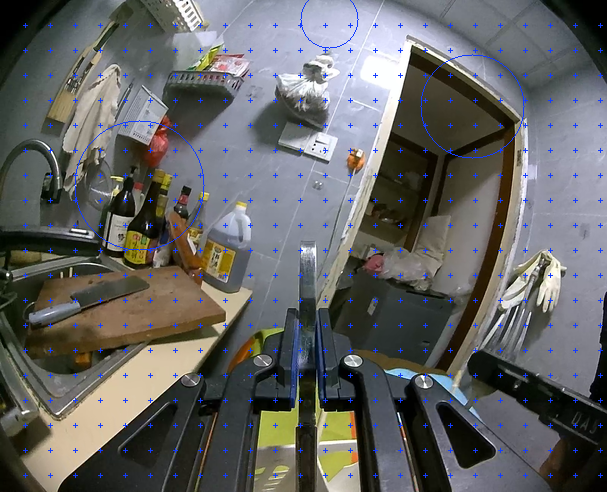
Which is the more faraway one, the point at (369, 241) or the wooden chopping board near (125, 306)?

point at (369, 241)

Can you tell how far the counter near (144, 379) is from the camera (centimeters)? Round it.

22

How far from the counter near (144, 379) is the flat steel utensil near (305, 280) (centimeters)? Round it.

28

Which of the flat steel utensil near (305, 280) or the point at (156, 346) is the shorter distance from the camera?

flat steel utensil near (305, 280)

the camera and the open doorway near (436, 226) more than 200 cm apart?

no

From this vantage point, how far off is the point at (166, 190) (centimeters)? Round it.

64

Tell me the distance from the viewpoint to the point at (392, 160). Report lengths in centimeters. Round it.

194

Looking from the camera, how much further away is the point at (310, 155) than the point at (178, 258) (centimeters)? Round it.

13

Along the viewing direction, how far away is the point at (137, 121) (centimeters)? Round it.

45

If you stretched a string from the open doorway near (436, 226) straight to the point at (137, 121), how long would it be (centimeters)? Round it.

186

